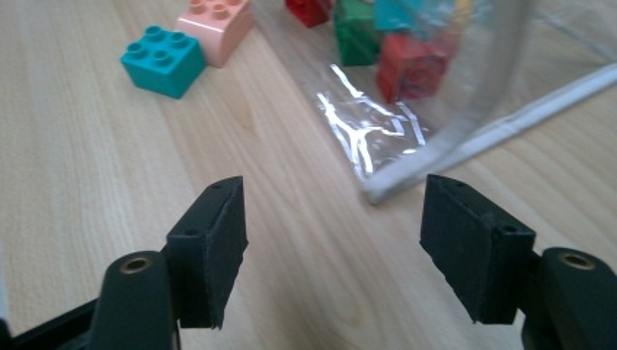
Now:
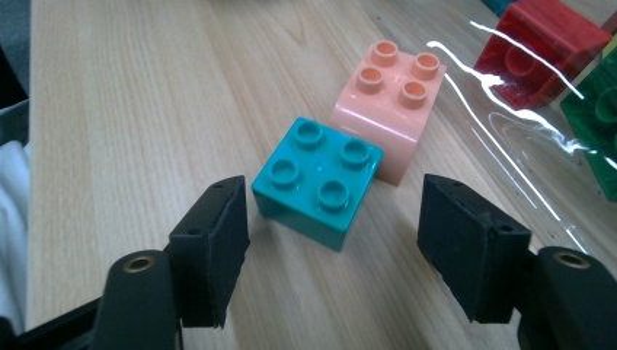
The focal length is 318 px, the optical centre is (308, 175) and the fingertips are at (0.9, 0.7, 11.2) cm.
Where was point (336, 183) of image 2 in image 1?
[164, 51]
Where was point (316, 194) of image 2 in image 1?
[152, 57]
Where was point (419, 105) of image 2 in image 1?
[224, 16]
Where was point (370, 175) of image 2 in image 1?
[187, 50]
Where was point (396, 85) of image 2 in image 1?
[211, 6]
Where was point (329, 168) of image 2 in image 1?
[164, 47]
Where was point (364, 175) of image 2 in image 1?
[184, 50]
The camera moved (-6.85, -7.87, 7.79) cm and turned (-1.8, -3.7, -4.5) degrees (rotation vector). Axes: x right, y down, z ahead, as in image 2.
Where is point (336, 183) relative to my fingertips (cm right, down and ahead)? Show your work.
In image 1: (164, 51)
Lens distortion: small
Without the rotation = (164, 51) rotated by (1.8, 3.7, 4.5) degrees = (197, 33)
Parallax in y = 33 - 183 = -150 px
Pixels from centre = 33 - 175 = -142 px
Depth = (focal length * move down - pixels from centre * move ahead) / parallax = (318 * (-7.87) - (-142) * 7.79) / (-150) = (-2502.66 - (-1106.18)) / (-150) = -1396.48 / (-150) = 9.3 cm
Right of the camera = (x - centre x) * depth / focal length = (336 - 308) * 9.3 / 318 = 0.8 cm
Down from the camera = (y - centre y) * depth / focal length = (183 - 175) * 9.3 / 318 = 0.2 cm
From the fingertips = (right, down, depth) - fingertips = (0.8, 0.2, 9.3) - (0.9, 0.7, 11.2) = (-0.1, -0.5, -1.9) cm
Between the fingers? maybe
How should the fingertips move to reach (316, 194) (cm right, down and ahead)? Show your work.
In image 1: (152, 57)
Lens distortion: small
Without the rotation = (152, 57) rotated by (1.8, 3.7, 4.5) degrees = (185, 38)
Parallax in y = 38 - 194 = -156 px
Pixels from centre = 38 - 175 = -137 px
Depth = (focal length * move down - pixels from centre * move ahead) / parallax = (318 * (-7.87) - (-137) * 7.79) / (-156) = (-2502.66 - (-1067.23)) / (-156) = -1435.43 / (-156) = 9.2 cm
Right of the camera = (x - centre x) * depth / focal length = (316 - 308) * 9.2 / 318 = 0.2 cm
Down from the camera = (y - centre y) * depth / focal length = (194 - 175) * 9.2 / 318 = 0.5 cm
From the fingertips = (right, down, depth) - fingertips = (0.2, 0.5, 9.2) - (0.9, 0.7, 11.2) = (-0.7, -0.2, -2.0) cm
Between the fingers? yes
